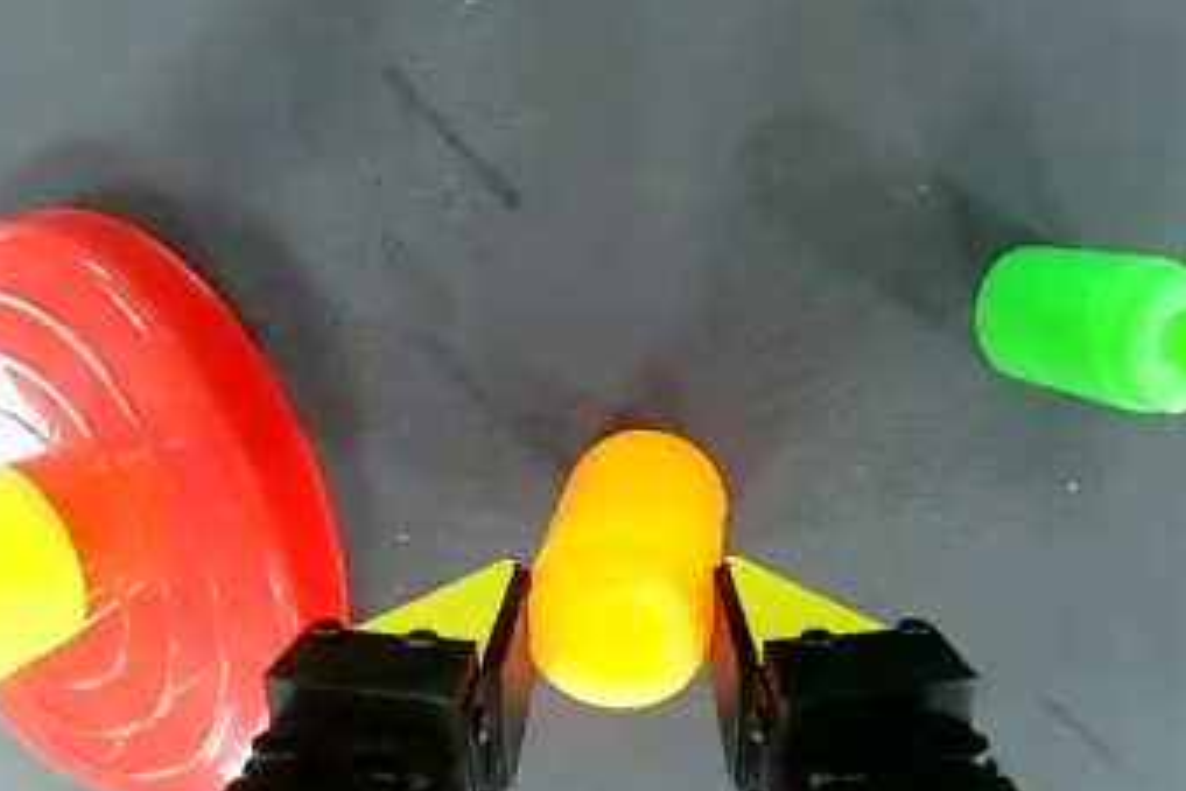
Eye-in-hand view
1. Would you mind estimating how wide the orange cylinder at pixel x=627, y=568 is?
2.5cm
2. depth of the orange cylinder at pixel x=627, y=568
9.5cm
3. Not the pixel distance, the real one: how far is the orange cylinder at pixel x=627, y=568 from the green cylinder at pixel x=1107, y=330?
7.8cm
